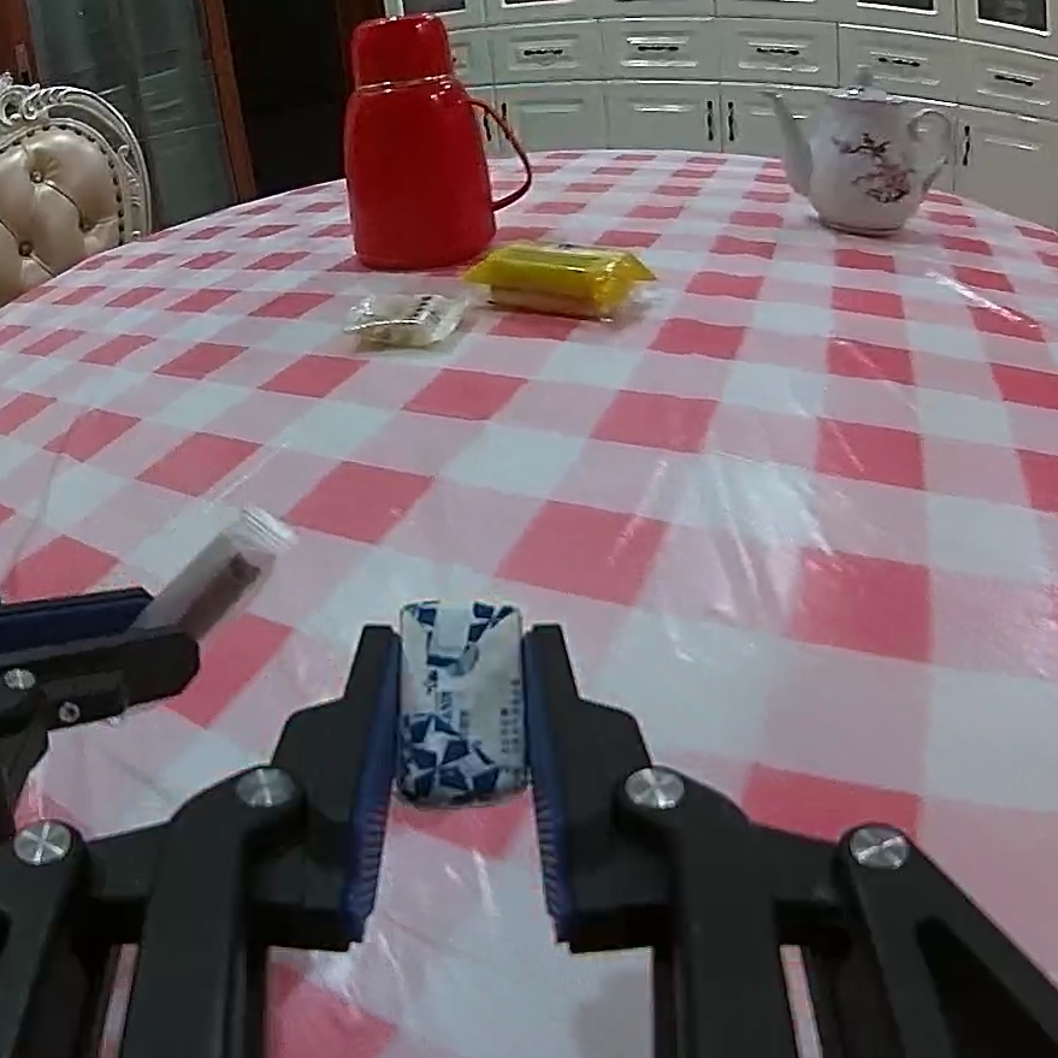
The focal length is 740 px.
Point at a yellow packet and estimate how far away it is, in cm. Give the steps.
Pixel: (543, 277)
Edge pixels: (467, 272), (633, 286)
Size in pixels = sqrt((633 - 467)**2 + (286 - 272)**2) = 167 px
Real size ~ 12.2 cm
Distance from the camera = focal length * real size / size in pixels = 740 * 12.2 / 167 = 54.1 cm
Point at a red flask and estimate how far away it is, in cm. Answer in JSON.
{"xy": [423, 201], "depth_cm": 61.9}
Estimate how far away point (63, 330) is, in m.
0.657
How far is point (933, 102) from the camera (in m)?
1.702
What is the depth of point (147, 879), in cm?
6.6
